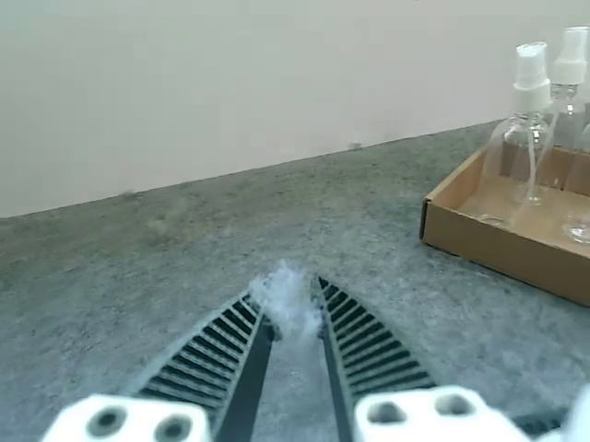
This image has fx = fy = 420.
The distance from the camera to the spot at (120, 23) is 37 centimeters.
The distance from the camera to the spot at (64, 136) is 40 centimeters.
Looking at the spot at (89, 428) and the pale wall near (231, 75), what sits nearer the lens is the spot at (89, 428).
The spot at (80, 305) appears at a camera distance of 32 centimeters.
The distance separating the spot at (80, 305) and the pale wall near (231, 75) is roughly 25 centimeters.
